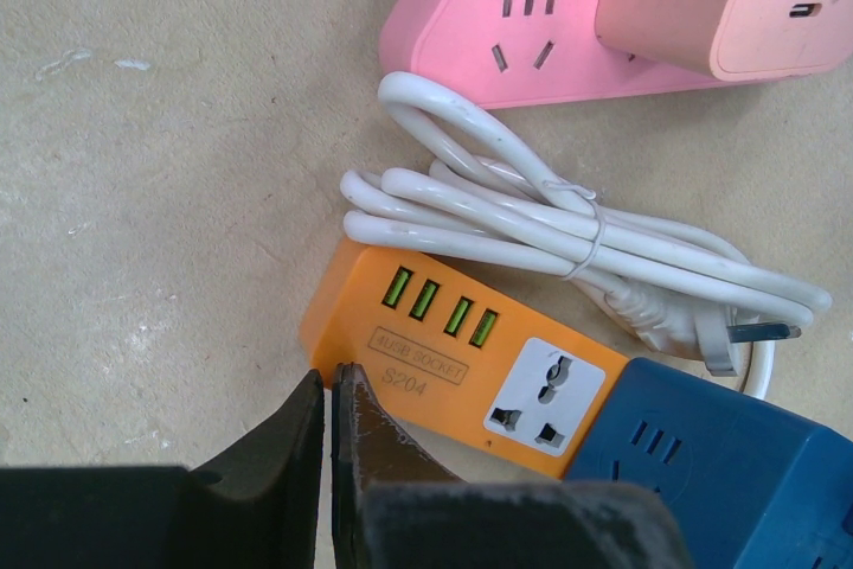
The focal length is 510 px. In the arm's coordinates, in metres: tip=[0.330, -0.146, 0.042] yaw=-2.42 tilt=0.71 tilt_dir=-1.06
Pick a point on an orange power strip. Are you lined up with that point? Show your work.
Orange power strip: at (483, 372)
Spot straight below the gripper: (325, 343)
Offset right in the image ≈ 0.046 m
Offset up in the image ≈ -0.003 m
Image right, in the arm's axes = (cos(yaw), sin(yaw)) = (cos(-2.42), sin(-2.42)) = (-0.751, -0.661)
Image up, in the arm's axes = (-sin(yaw), cos(yaw)) = (0.661, -0.751)
Move = offset right · image right + offset up · image up = 0.046 · (-0.751, -0.661) + (-0.003) · (0.661, -0.751) = (-0.037, -0.028) m
Goal = tip + move = (0.330, -0.146) + (-0.037, -0.028) = (0.293, -0.174) m
Distance to move = √((-0.037)² + (-0.028)²) = 0.046 m
Lined up (within 0.02 m)? 0.046 ≥ 0.02, so no
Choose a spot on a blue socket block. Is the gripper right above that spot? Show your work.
Blue socket block: at (749, 468)
Spot straight below the gripper: (325, 343)
Offset right in the image ≈ 0.094 m
Offset up in the image ≈ -0.015 m
Image right, in the arm's axes = (cos(yaw), sin(yaw)) = (cos(-2.42), sin(-2.42)) = (-0.751, -0.661)
Image up, in the arm's axes = (-sin(yaw), cos(yaw)) = (0.661, -0.751)
Move = offset right · image right + offset up · image up = 0.094 · (-0.751, -0.661) + (-0.015) · (0.661, -0.751) = (-0.081, -0.051) m
Goal = tip + move = (0.330, -0.146) + (-0.081, -0.051) = (0.249, -0.197) m
Distance to move = √((-0.081)² + (-0.051)²) = 0.096 m
Lined up (within 0.02 m)? 0.096 ≥ 0.02, so no
